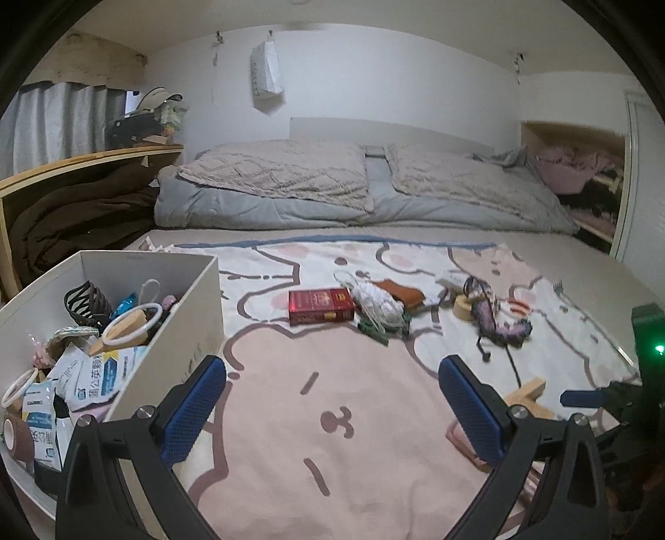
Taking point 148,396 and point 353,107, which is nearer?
point 148,396

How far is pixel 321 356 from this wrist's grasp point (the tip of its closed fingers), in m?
0.159

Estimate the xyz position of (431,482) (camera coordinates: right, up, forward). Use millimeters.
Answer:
(79, -153, 143)

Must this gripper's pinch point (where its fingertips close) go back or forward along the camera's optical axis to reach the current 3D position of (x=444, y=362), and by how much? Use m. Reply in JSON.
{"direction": "back", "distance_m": 0.029}

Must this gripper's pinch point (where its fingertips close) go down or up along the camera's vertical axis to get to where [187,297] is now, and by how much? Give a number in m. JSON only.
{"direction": "up", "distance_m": 0.025}

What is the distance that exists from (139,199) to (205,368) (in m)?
0.787

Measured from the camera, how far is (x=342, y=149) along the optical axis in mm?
940

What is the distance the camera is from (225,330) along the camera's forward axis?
1.048 feet

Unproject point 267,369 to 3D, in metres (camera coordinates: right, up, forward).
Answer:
(-0.067, -0.091, 0.260)

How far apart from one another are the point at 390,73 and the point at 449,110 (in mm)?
365

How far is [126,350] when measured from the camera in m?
0.173

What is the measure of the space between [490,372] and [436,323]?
0.113 m

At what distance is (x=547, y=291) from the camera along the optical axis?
39.3 cm

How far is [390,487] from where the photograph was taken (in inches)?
5.67

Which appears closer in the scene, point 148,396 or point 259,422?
point 148,396

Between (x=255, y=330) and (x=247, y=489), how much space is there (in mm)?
209

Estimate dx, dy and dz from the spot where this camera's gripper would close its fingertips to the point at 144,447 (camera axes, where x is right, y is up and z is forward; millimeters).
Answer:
(-51, -10, -85)

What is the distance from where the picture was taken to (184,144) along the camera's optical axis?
38.67 inches

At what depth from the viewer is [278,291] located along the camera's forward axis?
16.21 inches

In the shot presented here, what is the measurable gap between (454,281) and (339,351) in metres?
0.213

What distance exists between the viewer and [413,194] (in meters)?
0.845

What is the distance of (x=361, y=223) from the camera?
2.664 feet

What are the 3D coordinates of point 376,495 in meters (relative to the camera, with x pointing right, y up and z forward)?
(0.034, -0.155, 0.139)

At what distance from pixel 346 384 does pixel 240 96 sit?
1.272 meters

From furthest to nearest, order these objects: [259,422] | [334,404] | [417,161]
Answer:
[417,161] > [334,404] > [259,422]

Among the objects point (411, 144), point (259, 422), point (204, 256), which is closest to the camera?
point (259, 422)

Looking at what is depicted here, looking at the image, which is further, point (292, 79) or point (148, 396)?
point (292, 79)
